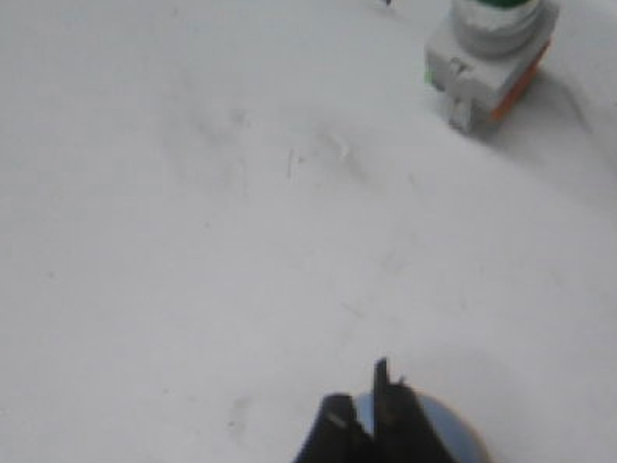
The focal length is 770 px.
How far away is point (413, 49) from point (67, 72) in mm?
141

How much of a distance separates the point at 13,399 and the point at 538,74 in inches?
9.00

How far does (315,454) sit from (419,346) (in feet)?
0.600

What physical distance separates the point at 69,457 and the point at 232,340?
0.224 ft

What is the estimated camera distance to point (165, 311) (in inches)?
11.23

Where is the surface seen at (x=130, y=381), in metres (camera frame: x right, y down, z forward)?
(-0.063, 0.053, 0.279)

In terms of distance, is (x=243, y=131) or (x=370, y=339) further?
(x=243, y=131)

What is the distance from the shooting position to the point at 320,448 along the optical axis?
0.091 meters

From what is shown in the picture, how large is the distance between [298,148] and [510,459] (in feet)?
0.450

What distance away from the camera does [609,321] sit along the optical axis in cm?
26.2

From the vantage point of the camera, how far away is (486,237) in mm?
277

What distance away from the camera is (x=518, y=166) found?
0.284 metres

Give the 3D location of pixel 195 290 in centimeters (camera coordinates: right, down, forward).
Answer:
(-4.2, 2.2, 28.6)

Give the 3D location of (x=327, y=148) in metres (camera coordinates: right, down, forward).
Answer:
(0.008, -0.032, 0.297)

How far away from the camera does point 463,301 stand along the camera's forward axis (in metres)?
0.271

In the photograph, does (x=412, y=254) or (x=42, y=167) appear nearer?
(x=412, y=254)

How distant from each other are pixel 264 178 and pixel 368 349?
0.078 m

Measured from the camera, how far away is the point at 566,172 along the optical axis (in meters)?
0.281

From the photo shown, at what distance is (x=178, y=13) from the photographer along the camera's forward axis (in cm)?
32.4

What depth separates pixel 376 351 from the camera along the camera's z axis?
0.887 ft
